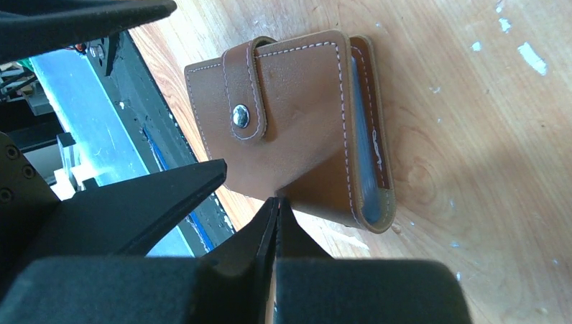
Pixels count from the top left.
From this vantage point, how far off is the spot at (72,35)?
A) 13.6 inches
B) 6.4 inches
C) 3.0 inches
C) 3.0 inches
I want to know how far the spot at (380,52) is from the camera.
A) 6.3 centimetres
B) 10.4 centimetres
B) 10.4 centimetres
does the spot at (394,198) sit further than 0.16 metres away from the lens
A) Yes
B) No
B) No
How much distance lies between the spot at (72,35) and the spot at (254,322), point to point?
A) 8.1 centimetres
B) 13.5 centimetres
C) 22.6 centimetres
A) 8.1 centimetres
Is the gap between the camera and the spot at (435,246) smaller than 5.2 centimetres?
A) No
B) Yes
A) No
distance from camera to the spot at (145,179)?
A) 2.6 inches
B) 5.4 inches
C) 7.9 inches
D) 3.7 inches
B) 5.4 inches
